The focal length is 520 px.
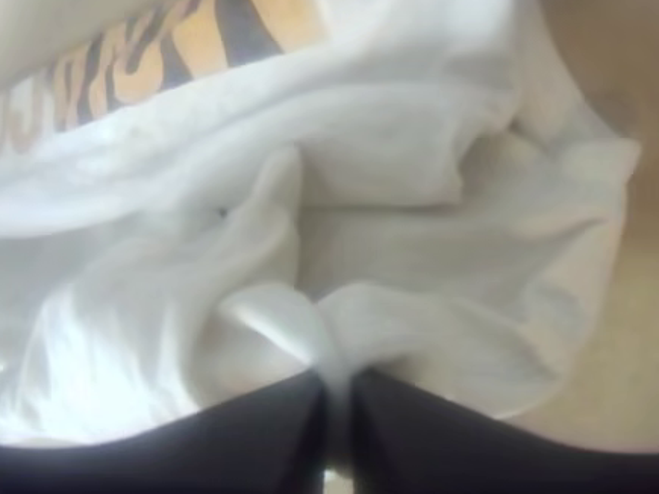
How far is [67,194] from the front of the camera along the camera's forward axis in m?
0.275

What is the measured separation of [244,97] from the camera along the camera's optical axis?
22.3cm

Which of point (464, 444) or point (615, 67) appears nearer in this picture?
point (464, 444)

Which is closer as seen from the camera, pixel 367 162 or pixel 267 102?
pixel 367 162

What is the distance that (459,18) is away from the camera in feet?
0.551

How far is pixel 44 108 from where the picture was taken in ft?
1.099

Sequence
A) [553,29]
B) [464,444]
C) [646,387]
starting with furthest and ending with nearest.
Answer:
[553,29] → [646,387] → [464,444]

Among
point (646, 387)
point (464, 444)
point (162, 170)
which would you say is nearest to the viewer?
point (464, 444)

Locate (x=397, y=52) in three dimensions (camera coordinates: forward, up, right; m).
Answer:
(0.184, 0.073, 0.025)

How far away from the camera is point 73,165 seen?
273mm

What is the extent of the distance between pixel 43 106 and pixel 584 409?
38.8cm

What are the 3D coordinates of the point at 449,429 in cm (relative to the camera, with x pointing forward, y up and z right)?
(6.2, -2.3, 1.5)

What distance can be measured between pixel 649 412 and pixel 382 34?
0.579 feet

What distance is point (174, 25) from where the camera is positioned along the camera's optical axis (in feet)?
0.741

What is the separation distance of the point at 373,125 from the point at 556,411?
0.126m

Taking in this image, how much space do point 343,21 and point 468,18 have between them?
5.5 cm

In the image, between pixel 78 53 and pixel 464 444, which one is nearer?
pixel 464 444

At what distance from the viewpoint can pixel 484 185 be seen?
0.559ft

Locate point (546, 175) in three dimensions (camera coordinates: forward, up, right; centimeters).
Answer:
(16.5, 2.4, 7.3)

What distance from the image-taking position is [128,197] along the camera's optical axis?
0.822ft

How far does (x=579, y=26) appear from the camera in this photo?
0.607 feet

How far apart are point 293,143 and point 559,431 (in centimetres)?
14.9

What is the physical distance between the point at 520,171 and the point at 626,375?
8.6cm
